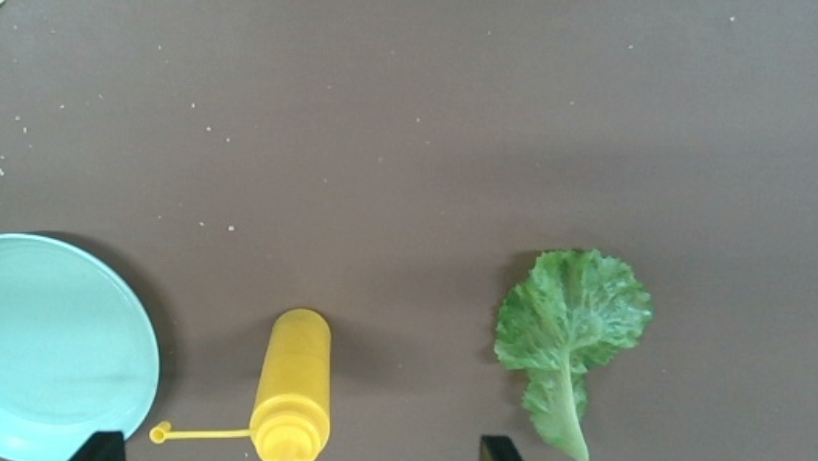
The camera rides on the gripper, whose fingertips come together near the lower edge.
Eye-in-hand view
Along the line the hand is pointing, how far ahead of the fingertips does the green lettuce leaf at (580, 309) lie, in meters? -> 0.293 m
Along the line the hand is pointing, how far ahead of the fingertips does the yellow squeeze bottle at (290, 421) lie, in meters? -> 0.172 m
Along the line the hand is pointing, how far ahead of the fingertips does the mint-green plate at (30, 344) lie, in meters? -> 0.318 m
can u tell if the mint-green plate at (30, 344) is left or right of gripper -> left
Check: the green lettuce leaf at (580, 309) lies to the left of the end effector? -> no
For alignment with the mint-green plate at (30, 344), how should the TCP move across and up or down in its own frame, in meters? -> 0.244 m left; 0.070 m down
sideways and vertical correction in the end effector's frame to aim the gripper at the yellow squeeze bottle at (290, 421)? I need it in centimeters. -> 2.0 cm left; 6.9 cm down
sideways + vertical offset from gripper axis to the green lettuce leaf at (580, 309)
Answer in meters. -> 0.193 m right; 0.035 m down
